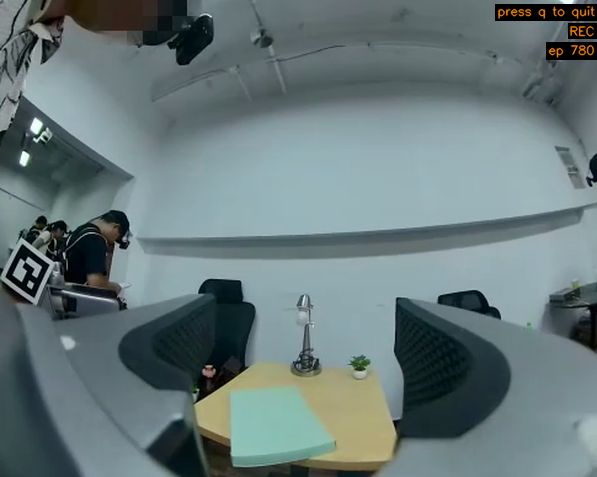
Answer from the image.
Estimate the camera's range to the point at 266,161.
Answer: 1.47 metres
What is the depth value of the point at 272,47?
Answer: 1.14 metres
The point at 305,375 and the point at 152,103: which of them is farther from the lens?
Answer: The point at 152,103
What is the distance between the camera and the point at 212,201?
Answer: 1.50 metres
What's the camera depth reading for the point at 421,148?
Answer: 1.20 metres
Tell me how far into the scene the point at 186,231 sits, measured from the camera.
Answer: 1.49 metres
